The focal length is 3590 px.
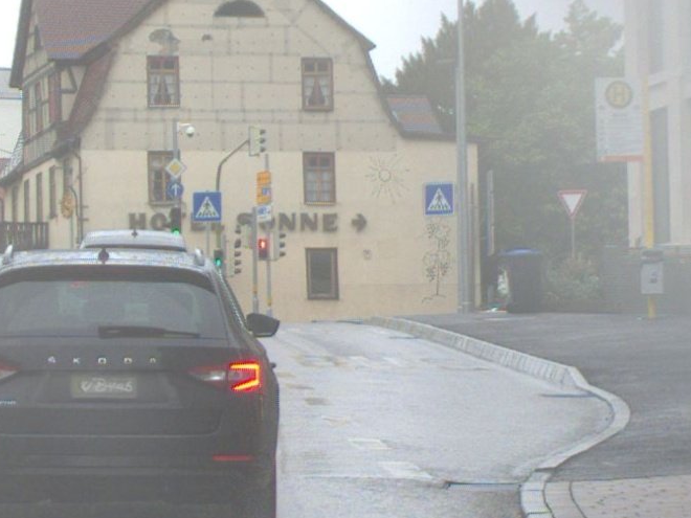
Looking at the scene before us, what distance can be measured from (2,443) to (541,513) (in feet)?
14.2

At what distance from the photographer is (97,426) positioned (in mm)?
16992

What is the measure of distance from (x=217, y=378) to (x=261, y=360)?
262 millimetres

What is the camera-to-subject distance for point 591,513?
19575 mm

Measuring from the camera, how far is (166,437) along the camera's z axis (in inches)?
670

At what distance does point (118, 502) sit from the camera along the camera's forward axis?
17.2m

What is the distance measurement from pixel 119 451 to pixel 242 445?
59cm

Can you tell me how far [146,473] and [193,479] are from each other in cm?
25

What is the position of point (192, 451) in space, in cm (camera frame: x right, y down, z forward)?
(-73, 90, 1699)

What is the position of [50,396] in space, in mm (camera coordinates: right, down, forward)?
(-1397, 643, 16962)

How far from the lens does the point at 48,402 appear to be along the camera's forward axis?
55.9 feet

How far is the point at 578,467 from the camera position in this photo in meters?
23.9

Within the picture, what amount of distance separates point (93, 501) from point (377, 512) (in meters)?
3.18

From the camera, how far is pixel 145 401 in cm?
1698

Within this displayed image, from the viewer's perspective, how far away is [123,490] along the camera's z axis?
17.0 m

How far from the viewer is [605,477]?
73.9 feet

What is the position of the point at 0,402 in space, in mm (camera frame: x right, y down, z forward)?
(-1636, 675, 16977)
